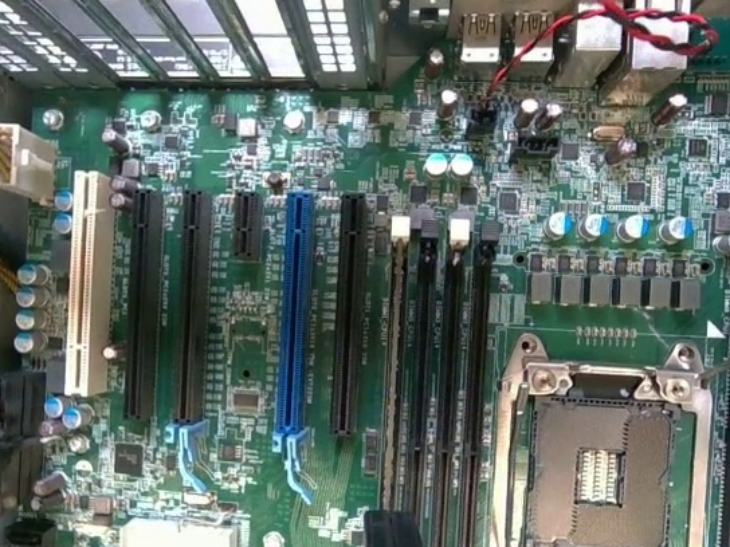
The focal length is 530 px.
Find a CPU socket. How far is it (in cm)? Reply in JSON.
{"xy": [599, 463], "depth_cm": 19.5}
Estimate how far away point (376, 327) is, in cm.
20.4
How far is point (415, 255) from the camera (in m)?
0.200
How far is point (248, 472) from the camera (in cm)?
20.9
